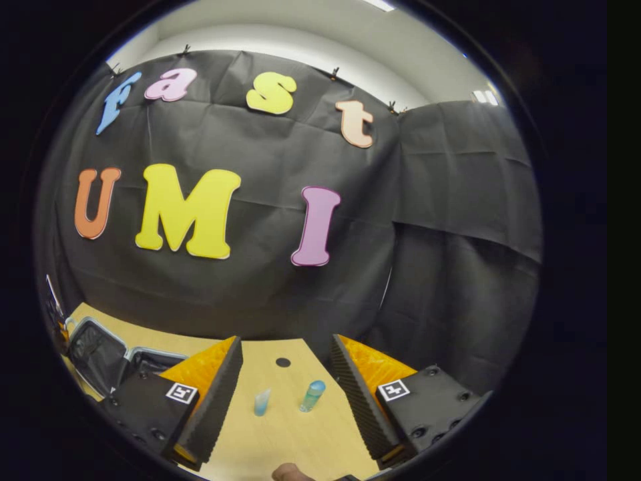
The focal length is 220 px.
[request] So how far away from us is the spot at pixel (340, 240) in this picture in cm? Number only.
[reply] 90.3
[request] Measure the straight-line distance from the spot at pixel (384, 282) to the spot at pixel (260, 250). Give it in cm. Number only.
[reply] 64.3
[request] So how far is the spot at pixel (175, 163) from the spot at pixel (360, 212) in cm? Number only.
[reply] 76.9
[request] So how much further back is the spot at pixel (384, 282) than the spot at pixel (296, 369), then in cm? Number only.
[reply] 37.8
[request] Say the depth of the spot at pixel (440, 273). Give it in cm. Number only.
[reply] 84.4
[request] Less than 30 centimeters from the camera: is that where the spot at pixel (175, 163) is? (Y/N)
[reply] N
[request] How far is the spot at pixel (260, 250) from where the picture was taken in cm? Number only.
[reply] 74.9
[request] distance camera the spot at pixel (360, 212)
Give it in cm. Number only.
[reply] 95.5
